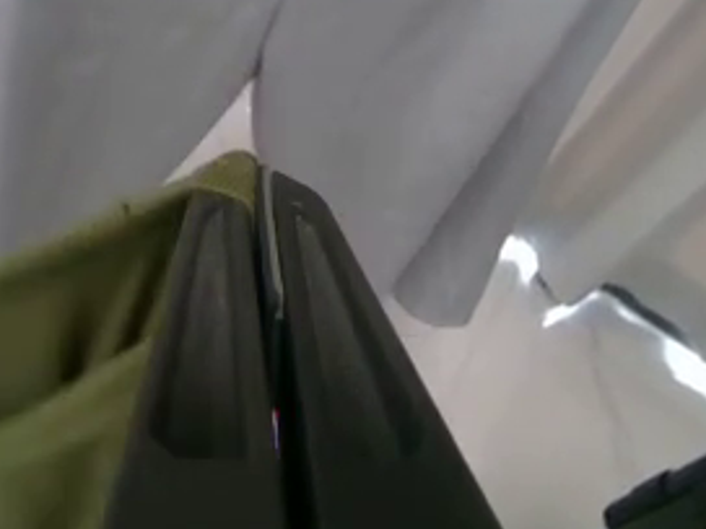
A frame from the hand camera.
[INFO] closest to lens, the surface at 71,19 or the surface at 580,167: surface at 71,19
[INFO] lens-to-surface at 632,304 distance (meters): 1.45
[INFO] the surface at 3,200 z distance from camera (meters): 0.50
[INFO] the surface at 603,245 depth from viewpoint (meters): 1.31
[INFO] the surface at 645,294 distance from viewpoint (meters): 1.43
